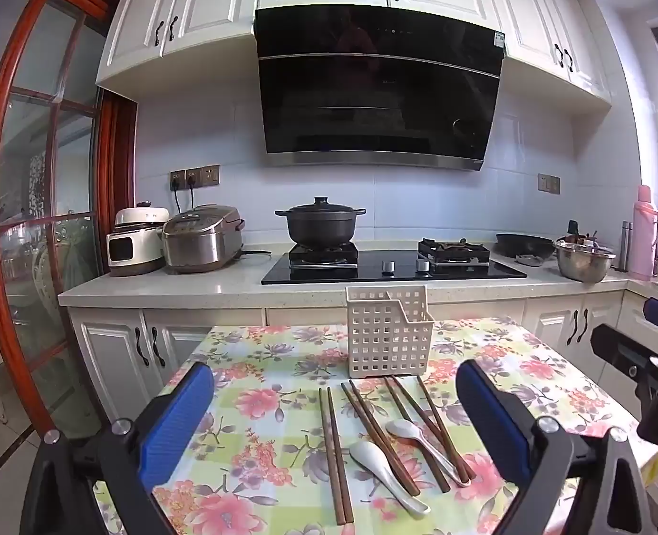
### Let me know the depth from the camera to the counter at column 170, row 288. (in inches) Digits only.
29.5

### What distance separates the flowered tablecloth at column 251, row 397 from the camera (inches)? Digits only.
17.1

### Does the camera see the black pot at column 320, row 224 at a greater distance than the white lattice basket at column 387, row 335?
Yes

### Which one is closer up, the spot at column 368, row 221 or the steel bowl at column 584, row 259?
steel bowl at column 584, row 259

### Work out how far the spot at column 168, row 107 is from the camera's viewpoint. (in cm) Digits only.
111.3

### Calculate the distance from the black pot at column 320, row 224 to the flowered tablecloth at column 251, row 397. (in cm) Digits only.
56.7

